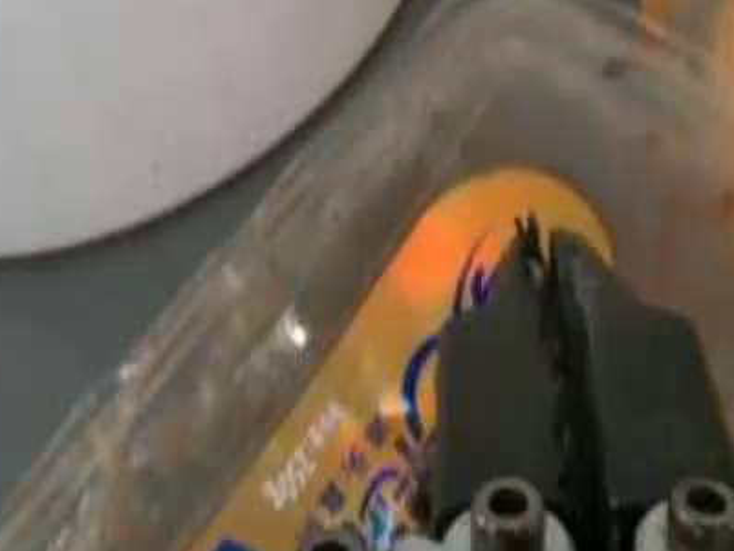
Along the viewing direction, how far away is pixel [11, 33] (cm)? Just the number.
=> 17.6
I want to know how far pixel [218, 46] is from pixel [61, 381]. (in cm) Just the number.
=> 6.4
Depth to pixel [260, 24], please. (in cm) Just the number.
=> 20.5
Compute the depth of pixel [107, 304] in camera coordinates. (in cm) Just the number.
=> 20.6
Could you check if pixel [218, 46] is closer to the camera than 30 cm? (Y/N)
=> Y
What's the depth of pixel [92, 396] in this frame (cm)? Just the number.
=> 19.2
